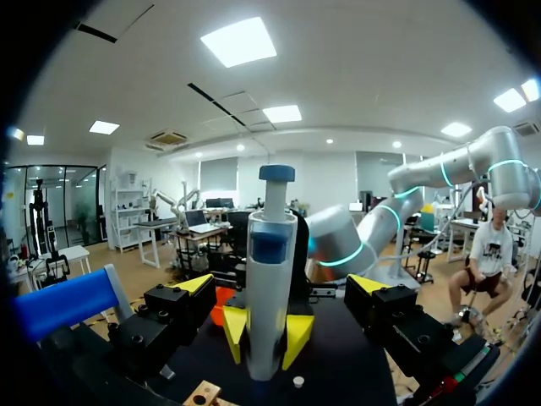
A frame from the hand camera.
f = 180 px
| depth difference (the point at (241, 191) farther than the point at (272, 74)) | 12.4 ft |
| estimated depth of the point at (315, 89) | 6.6 ft |
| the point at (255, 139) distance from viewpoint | 12.8 ft |
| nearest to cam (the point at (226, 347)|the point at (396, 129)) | The point at (226, 347) |
